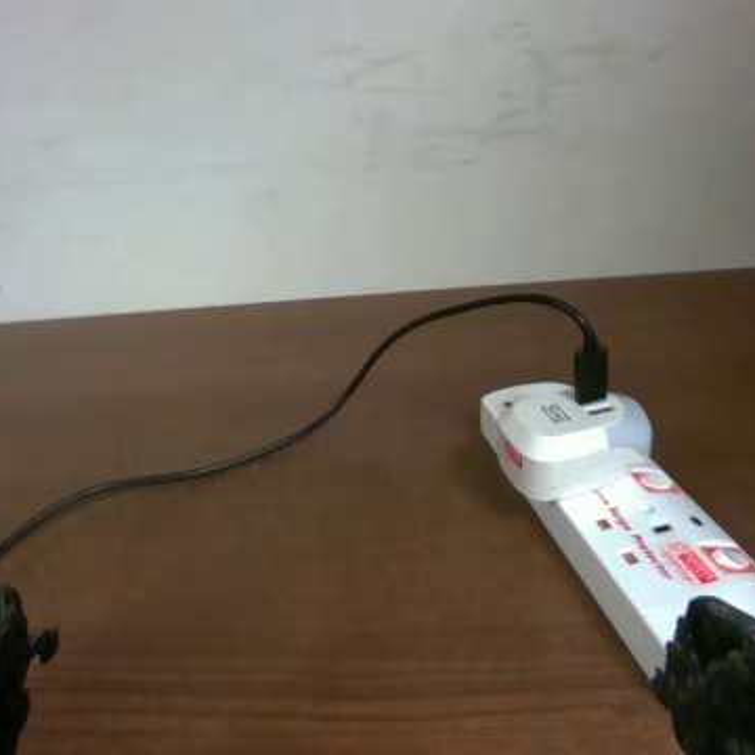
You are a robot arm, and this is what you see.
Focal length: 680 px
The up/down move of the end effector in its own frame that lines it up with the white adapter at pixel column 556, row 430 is 85 mm down.
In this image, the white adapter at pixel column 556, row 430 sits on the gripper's right.
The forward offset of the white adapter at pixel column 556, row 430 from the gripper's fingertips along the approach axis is 207 mm.
